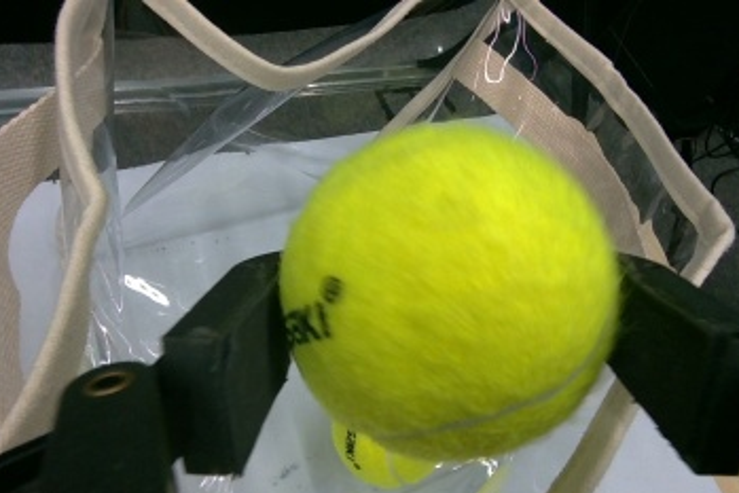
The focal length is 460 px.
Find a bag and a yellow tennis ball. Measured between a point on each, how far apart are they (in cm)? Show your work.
Bag: at (142, 231), depth ≈ 30.4 cm
Yellow tennis ball: at (386, 470), depth ≈ 22.9 cm
Offset across the image ≈ 20.6 cm
Depth offset = 30.4 − 22.9 = 7.5 cm
Straight-line distance = √(offset across the image² + depth offset²) = √(20.6² + 7.5²) = 21.9 cm
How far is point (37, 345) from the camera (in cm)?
26.3
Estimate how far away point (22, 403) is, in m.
0.07
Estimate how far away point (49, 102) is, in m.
0.15
